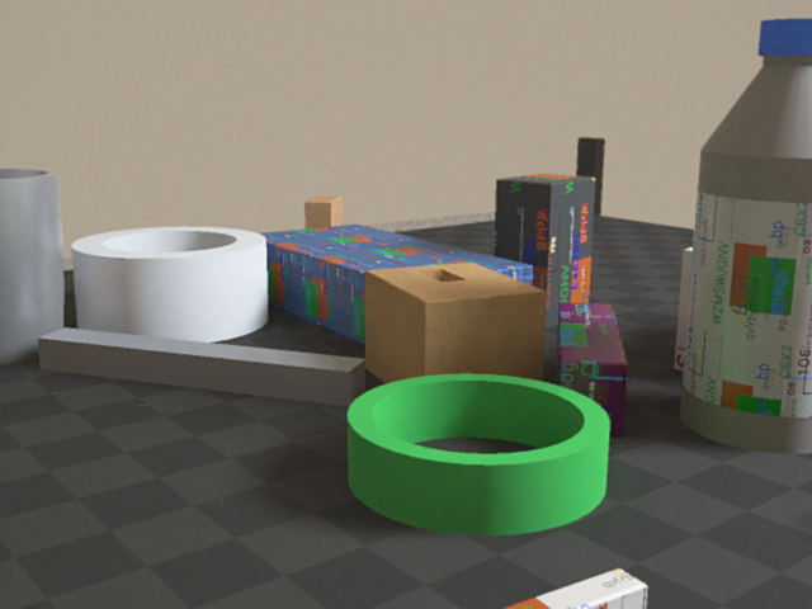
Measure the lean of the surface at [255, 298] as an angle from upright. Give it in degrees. Approximately 0 degrees
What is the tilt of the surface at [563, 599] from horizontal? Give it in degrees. Approximately 0 degrees
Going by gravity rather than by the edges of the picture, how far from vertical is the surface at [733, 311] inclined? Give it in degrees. Approximately 0 degrees
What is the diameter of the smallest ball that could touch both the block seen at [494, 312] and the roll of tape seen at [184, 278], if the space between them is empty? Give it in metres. Approximately 0.093 m
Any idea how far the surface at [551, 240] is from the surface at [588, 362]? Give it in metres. Approximately 0.168 m
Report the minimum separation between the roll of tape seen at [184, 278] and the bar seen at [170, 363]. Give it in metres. Approximately 0.030 m
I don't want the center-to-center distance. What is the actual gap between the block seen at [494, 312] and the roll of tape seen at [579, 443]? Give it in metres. Approximately 0.020 m
